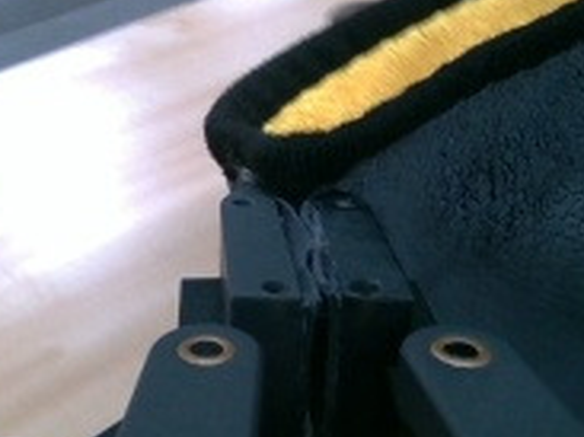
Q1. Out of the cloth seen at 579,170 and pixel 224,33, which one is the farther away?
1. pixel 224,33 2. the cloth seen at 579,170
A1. 1.

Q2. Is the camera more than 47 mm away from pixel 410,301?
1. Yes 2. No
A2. 1.

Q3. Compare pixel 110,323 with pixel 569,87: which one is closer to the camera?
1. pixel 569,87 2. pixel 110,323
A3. 1.

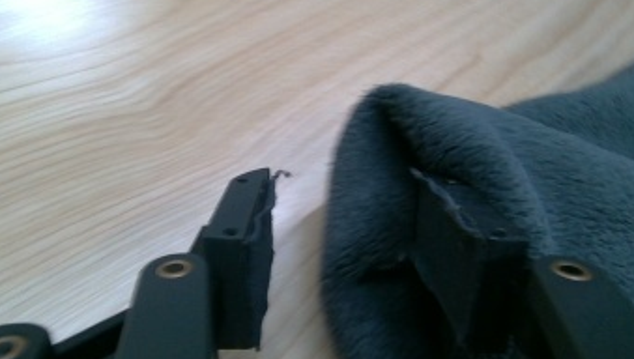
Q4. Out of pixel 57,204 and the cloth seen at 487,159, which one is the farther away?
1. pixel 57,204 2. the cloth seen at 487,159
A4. 1.

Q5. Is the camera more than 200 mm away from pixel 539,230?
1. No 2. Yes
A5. 1.

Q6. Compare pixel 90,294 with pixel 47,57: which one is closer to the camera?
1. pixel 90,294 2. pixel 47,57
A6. 1.

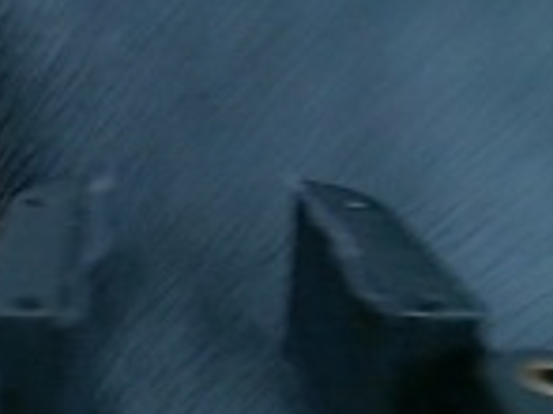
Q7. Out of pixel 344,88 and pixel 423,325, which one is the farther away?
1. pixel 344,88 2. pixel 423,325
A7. 1.

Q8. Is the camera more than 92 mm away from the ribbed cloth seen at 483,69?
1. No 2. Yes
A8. 2.

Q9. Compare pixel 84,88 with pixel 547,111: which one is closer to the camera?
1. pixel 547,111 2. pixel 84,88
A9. 2.

